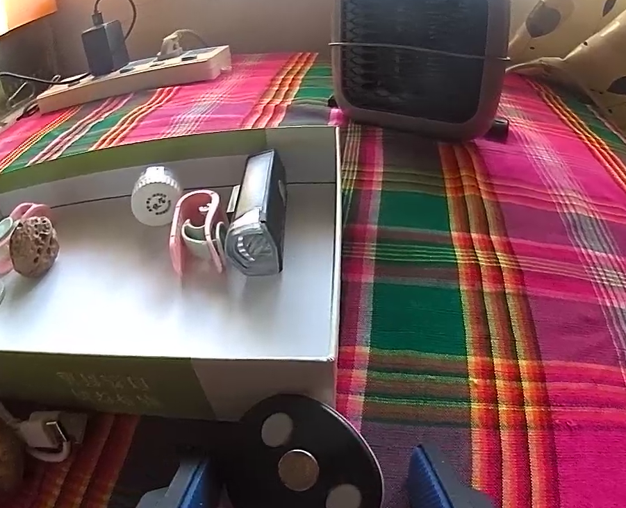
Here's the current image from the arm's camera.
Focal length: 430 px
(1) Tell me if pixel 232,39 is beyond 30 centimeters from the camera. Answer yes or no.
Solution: Yes.
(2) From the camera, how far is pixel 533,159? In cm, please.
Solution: 27.3 centimeters.
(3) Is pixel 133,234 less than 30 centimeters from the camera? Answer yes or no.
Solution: Yes.
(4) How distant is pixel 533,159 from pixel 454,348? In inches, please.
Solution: 7.6 inches.
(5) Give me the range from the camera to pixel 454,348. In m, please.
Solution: 0.149 meters.
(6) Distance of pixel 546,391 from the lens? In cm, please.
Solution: 13.2 centimeters.
